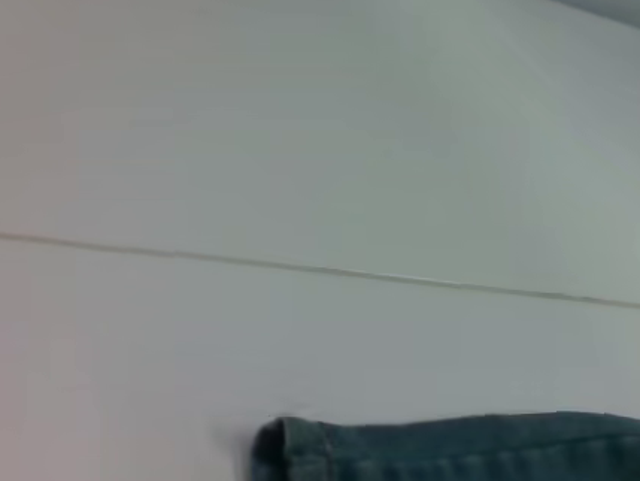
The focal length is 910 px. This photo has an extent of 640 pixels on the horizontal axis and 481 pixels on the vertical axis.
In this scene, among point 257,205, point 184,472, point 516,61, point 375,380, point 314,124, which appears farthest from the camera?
point 516,61

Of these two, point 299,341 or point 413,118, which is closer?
point 299,341

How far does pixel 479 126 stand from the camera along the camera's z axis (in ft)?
2.229

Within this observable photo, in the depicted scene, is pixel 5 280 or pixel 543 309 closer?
pixel 5 280

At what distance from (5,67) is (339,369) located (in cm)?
23.8

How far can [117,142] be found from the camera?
458 mm

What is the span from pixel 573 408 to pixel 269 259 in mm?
160

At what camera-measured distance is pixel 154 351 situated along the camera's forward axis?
13.79 inches

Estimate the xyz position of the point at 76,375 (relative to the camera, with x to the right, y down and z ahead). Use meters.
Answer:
(-0.085, 0.047, 0.326)

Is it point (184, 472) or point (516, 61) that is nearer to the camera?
point (184, 472)

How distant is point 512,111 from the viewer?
738 millimetres

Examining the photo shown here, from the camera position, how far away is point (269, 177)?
1.611 ft

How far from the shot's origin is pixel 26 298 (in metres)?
0.347

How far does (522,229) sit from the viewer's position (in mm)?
565

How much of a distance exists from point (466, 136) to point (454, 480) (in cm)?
35.0

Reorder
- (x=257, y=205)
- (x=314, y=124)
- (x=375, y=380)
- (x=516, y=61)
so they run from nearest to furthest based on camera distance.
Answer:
(x=375, y=380)
(x=257, y=205)
(x=314, y=124)
(x=516, y=61)

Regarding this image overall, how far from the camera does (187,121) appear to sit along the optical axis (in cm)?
50.4

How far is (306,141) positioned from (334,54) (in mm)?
156

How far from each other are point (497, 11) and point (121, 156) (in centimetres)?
64.2

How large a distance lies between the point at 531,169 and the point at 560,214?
0.057 m

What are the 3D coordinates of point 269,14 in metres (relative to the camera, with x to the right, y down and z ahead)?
(-0.039, -0.172, 0.687)

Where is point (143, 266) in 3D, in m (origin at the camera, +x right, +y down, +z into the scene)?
(-0.074, 0.011, 0.389)

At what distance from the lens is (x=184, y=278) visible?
1.290ft
